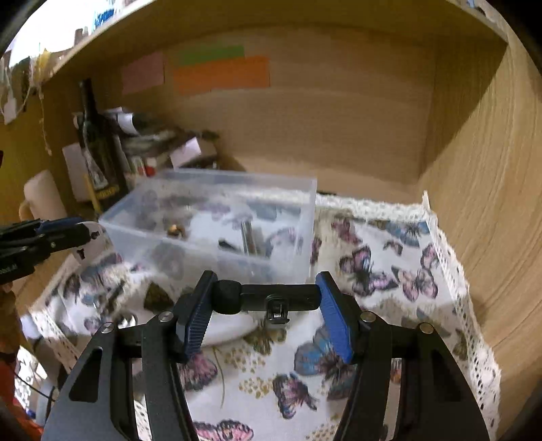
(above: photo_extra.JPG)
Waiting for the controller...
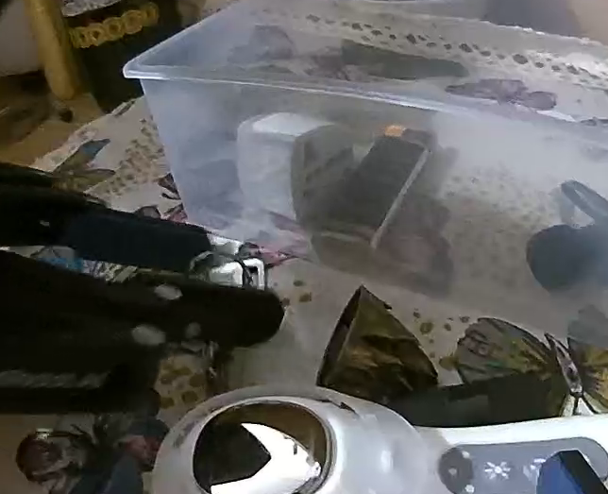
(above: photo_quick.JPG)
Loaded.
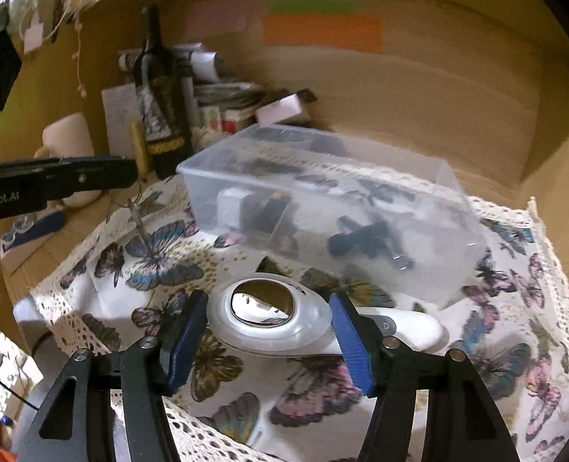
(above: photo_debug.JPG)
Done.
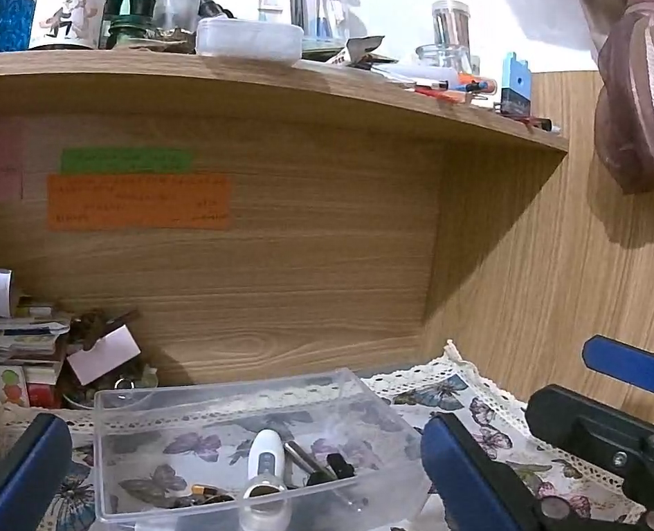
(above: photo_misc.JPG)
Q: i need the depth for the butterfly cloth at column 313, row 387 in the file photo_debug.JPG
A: The butterfly cloth at column 313, row 387 in the file photo_debug.JPG sits about 12.6cm away.
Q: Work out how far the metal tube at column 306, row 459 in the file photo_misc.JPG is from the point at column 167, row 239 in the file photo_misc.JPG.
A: Around 28.1cm.
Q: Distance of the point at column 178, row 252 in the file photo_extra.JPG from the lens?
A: Approximately 18.9cm.
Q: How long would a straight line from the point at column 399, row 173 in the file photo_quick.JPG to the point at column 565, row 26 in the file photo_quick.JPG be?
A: Best guess: 16.8cm.
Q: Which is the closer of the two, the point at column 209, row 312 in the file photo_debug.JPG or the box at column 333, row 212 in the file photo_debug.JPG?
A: The point at column 209, row 312 in the file photo_debug.JPG is in front.
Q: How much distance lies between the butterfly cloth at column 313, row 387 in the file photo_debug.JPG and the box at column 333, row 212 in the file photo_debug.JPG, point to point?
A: About 11.6cm apart.
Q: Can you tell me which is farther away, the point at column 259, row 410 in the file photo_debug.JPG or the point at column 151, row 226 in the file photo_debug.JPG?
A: The farther one is the point at column 151, row 226 in the file photo_debug.JPG.
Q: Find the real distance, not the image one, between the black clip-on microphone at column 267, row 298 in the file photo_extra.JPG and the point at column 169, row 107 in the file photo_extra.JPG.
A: I get 46.5cm.
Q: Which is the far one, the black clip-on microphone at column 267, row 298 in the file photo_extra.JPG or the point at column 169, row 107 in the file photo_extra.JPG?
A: The point at column 169, row 107 in the file photo_extra.JPG.
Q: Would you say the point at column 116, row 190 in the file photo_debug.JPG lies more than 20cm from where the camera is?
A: yes
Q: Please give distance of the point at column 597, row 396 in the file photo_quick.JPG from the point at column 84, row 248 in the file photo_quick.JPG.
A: Around 16.9cm.
